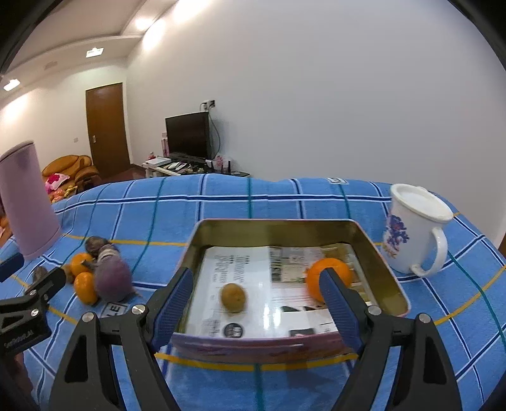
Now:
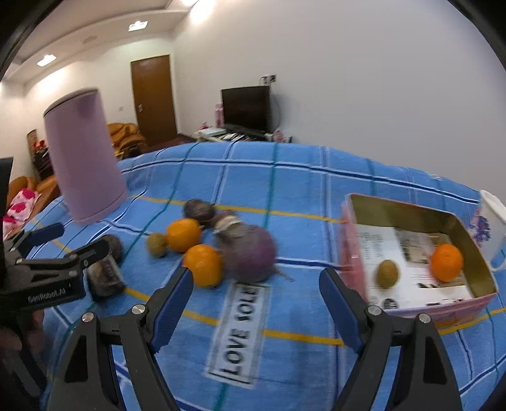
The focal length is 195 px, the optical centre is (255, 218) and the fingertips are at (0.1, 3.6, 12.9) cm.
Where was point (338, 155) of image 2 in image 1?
[216, 181]
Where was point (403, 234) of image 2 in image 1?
[281, 251]
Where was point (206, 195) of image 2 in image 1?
[108, 231]
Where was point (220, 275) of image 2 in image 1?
[95, 296]
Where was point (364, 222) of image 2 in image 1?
[232, 245]
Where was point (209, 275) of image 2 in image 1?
[87, 295]
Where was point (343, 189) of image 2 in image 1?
[216, 214]
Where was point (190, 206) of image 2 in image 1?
[90, 242]
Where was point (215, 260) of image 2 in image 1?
[90, 285]
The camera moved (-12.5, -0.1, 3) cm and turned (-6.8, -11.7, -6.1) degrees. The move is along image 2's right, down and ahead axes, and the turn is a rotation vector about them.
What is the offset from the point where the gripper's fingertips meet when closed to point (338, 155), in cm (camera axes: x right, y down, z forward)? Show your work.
Match in image 1: (216, 181)
Lens distortion: too large to triangulate
Depth by eye ≈ 28.1 cm
Right of the camera ≈ 13.3 cm
Down from the camera ≈ -10.0 cm
Offset = (right, down, depth) - fingertips = (13.3, -10.0, 28.1) - (0.1, 3.6, 12.9) = (13.2, -13.6, 15.2) cm
Between the fingers? no
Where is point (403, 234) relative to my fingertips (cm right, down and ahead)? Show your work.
Match in image 1: (281, 251)
Lens distortion: too large to triangulate
Depth by eye ≈ 21.3 cm
Right of the camera ≈ 20.7 cm
Down from the camera ≈ 2.2 cm
Offset = (right, down, depth) - fingertips = (20.7, 2.2, 21.3) - (0.1, 3.6, 12.9) = (20.6, -1.4, 8.4) cm
Between the fingers? no
